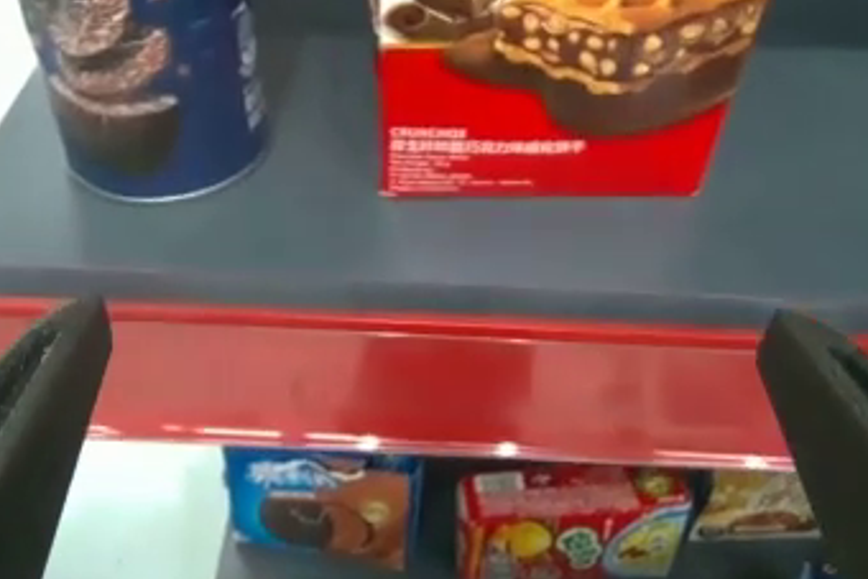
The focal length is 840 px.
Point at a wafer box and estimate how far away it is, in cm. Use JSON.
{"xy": [562, 21], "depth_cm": 20.8}
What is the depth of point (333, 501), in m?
0.59
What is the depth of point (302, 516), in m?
0.60
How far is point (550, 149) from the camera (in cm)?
23.7
